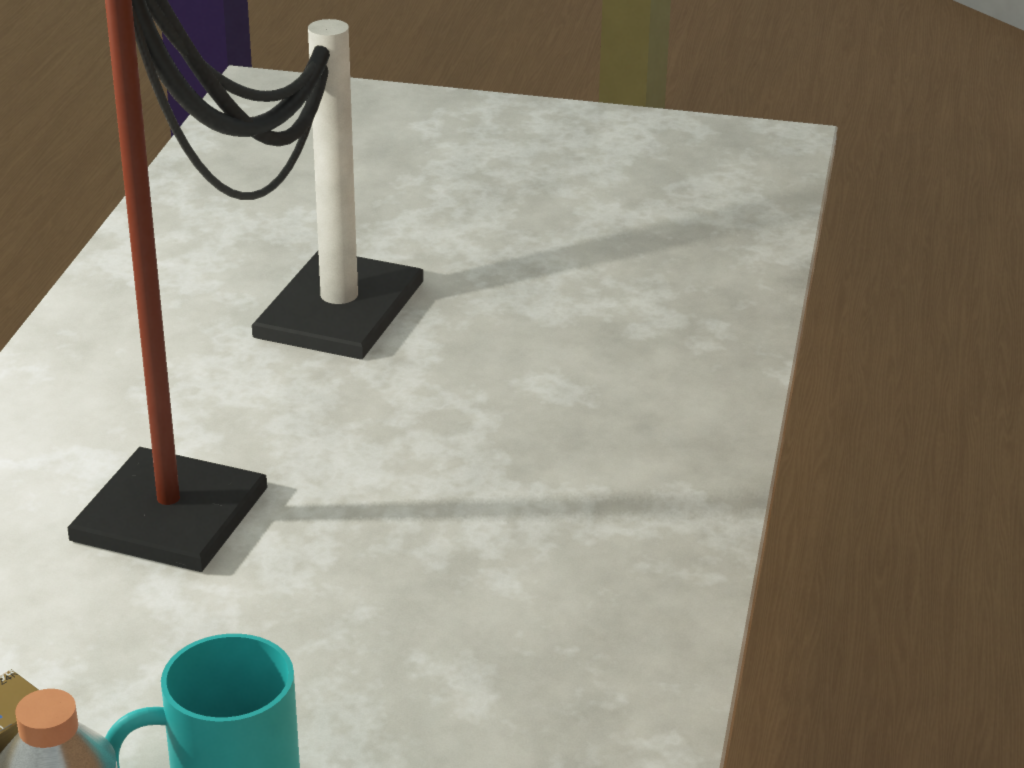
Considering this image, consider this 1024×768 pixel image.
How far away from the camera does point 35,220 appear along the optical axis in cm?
351.5

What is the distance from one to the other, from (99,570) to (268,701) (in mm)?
243

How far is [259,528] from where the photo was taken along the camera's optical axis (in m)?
1.379

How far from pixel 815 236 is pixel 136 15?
717 mm

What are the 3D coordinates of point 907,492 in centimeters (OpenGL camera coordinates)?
(55.7, -15.3, -287.3)

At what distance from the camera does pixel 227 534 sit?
4.473 ft

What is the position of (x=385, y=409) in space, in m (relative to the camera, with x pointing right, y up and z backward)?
(-0.093, -0.019, -1.501)

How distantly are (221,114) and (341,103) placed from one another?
0.188 m

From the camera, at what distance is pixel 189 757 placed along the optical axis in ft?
3.573

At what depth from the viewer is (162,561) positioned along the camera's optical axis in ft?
4.404

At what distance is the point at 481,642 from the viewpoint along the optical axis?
128.2cm

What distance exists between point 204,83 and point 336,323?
307 mm

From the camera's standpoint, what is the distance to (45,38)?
4163mm

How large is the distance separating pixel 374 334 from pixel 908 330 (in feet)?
5.991

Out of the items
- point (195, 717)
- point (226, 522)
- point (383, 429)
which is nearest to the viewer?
point (195, 717)

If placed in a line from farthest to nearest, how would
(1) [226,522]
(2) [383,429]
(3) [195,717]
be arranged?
1. (2) [383,429]
2. (1) [226,522]
3. (3) [195,717]

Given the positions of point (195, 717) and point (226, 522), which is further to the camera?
point (226, 522)

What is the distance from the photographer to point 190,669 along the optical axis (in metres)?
1.124

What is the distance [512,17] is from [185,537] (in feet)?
10.067

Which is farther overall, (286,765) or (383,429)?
(383,429)

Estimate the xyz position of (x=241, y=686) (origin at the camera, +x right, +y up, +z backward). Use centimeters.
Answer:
(-15.2, -17.0, -114.4)

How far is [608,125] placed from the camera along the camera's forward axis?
75.00 inches

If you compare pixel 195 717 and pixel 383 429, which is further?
pixel 383 429
